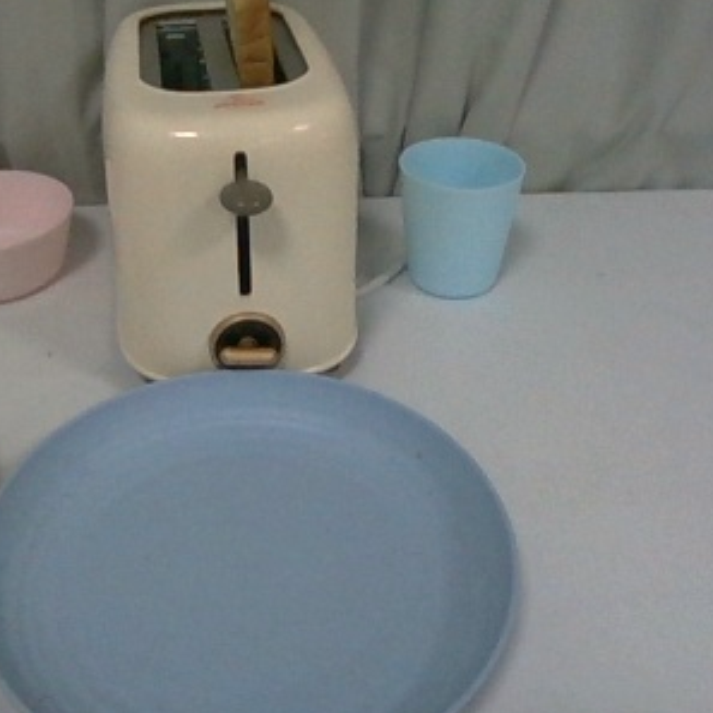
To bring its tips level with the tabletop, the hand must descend 263 mm.
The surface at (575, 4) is 152 mm above the tabletop.
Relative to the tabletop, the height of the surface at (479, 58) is 115 mm.
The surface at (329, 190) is 119 mm above the tabletop.
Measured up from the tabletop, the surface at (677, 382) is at 0 mm.
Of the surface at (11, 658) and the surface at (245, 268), the surface at (11, 658) is lower.
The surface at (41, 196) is 32 mm above the tabletop.
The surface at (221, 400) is 21 mm above the tabletop.
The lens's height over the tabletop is 333 mm.
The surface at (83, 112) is 84 mm above the tabletop.
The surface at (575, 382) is 0 mm above the tabletop.
